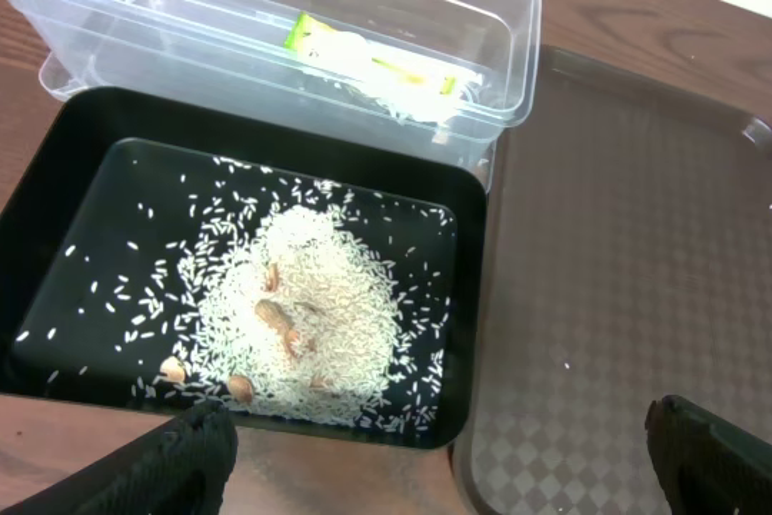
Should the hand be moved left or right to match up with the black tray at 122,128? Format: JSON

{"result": "left"}

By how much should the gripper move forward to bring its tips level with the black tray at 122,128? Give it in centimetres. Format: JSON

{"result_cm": 24.6}

